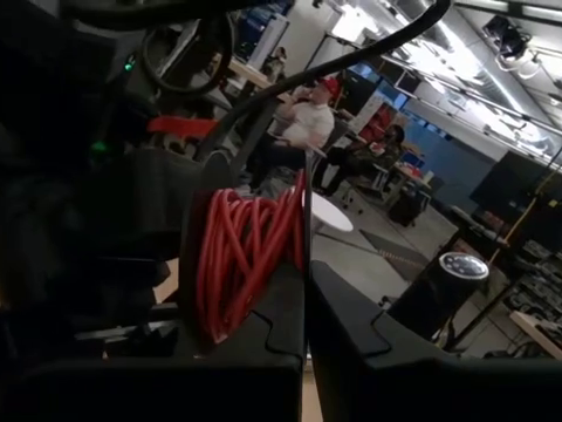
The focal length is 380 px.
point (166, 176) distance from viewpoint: 0.15 metres
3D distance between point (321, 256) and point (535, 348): 1.64 metres
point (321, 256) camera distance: 3.37 metres
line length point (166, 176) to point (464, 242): 2.96 metres
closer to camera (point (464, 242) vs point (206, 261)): point (206, 261)
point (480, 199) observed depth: 2.81 metres
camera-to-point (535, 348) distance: 2.24 metres
